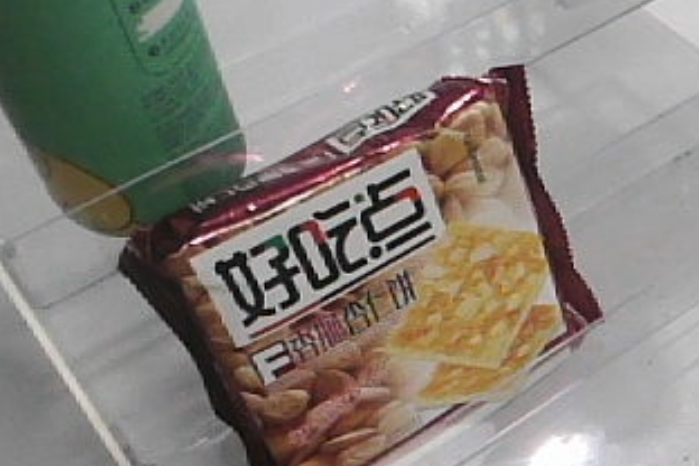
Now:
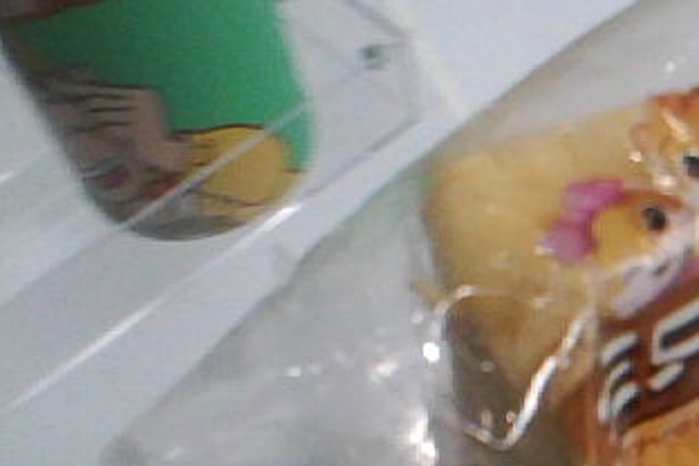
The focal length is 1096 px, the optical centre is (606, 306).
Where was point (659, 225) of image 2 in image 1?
out of view
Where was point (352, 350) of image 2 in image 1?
out of view
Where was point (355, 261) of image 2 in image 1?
out of view
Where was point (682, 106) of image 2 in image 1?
out of view
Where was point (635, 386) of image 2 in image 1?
out of view
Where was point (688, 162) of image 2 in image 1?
out of view
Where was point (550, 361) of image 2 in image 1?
out of view
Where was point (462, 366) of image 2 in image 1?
out of view
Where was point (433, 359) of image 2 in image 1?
out of view
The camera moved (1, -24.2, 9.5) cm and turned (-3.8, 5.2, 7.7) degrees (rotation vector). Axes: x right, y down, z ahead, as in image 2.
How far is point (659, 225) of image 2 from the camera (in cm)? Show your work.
Match in image 1: out of view, so can't triangulate
Estimated depth ~ 11.6 cm
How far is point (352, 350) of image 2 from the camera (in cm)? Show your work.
Match in image 1: out of view, so can't triangulate
Estimated depth ~ 13.6 cm
